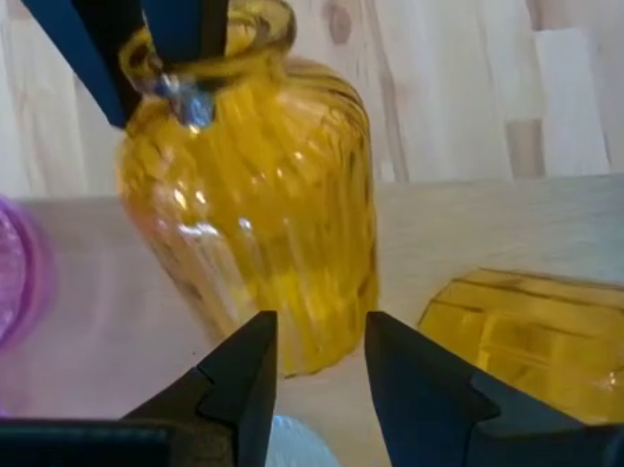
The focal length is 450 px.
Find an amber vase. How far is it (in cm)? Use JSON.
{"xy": [246, 175], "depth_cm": 9.0}
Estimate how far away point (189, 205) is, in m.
0.09
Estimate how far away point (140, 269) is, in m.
0.17
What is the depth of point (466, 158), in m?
0.34
